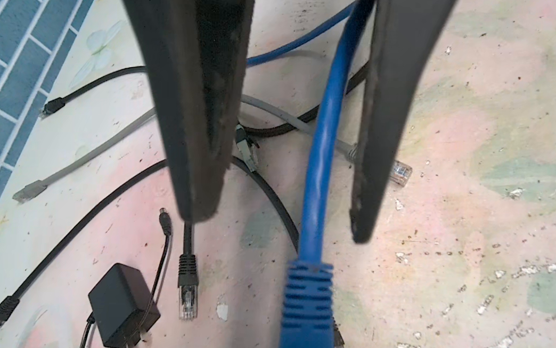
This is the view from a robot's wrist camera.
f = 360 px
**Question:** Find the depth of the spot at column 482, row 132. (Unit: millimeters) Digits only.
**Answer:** 215

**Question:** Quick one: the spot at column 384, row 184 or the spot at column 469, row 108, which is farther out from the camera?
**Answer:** spot at column 469, row 108

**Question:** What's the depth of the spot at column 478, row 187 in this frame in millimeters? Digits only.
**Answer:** 201

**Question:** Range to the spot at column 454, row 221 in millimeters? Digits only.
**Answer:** 200

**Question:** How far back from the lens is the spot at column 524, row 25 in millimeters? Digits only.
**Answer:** 232

